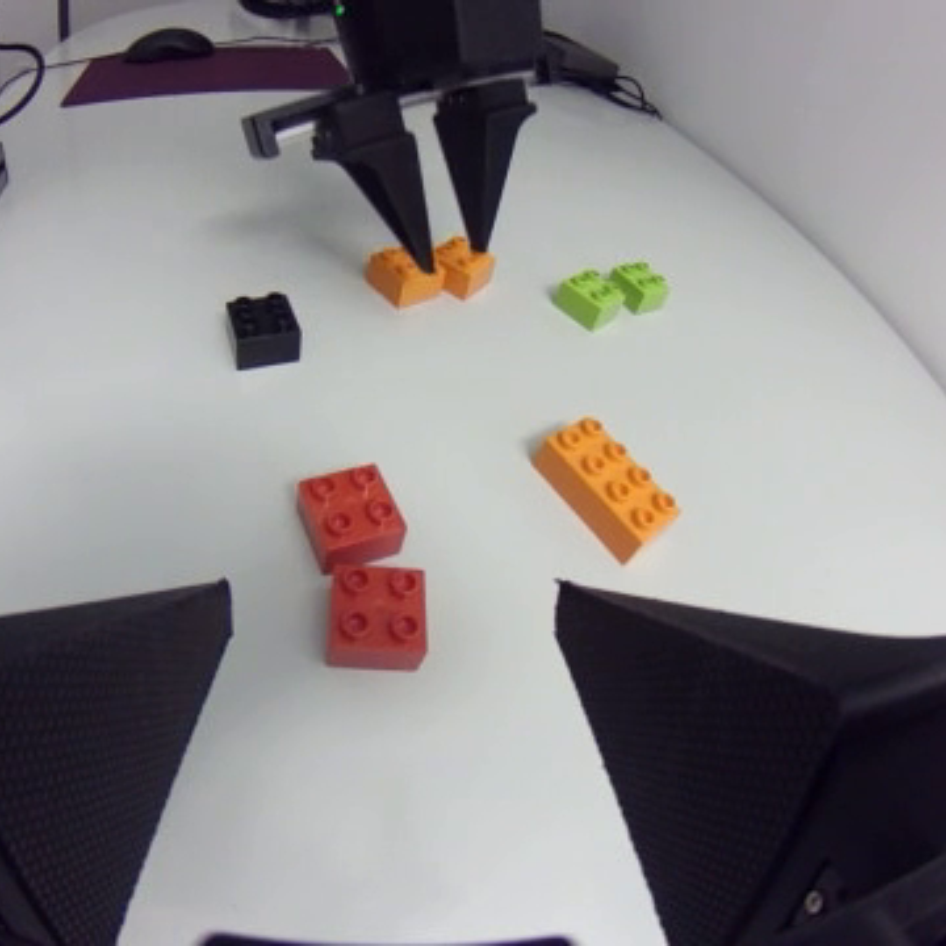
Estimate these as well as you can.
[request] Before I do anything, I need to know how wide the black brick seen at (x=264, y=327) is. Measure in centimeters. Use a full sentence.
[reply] Side to side, the width of the black brick seen at (x=264, y=327) is about 3.1 cm.
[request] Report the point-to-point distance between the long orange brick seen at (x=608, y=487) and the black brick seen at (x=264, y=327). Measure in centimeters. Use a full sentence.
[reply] From the long orange brick seen at (x=608, y=487) to the black brick seen at (x=264, y=327) it is 17.1 cm.
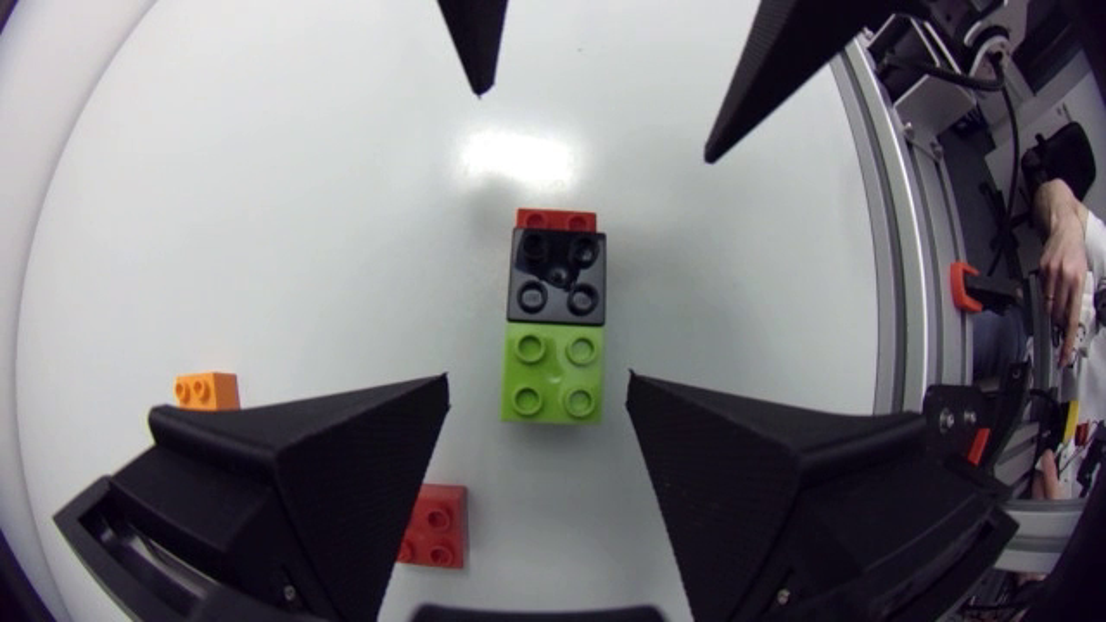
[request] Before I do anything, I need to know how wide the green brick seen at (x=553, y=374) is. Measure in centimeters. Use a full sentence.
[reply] Side to side, the width of the green brick seen at (x=553, y=374) is about 3.1 cm.
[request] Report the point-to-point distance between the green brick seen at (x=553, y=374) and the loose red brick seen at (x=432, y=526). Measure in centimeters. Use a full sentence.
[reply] From the green brick seen at (x=553, y=374) to the loose red brick seen at (x=432, y=526) it is 7.6 cm.
